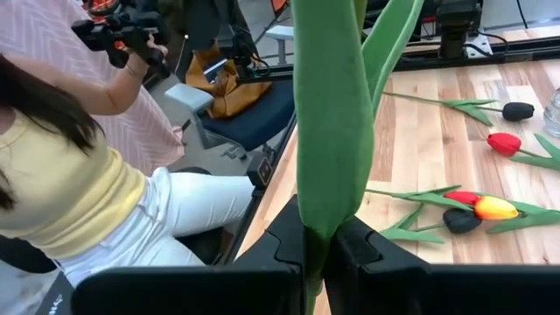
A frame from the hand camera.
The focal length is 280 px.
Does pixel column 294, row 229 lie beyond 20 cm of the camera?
no

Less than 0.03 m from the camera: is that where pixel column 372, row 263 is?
no

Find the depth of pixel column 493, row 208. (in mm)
376 mm.

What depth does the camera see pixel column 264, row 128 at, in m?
1.300 m.

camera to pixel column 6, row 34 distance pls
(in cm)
Estimated at 113.0 cm.

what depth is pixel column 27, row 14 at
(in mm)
Somewhere near 1179 mm.

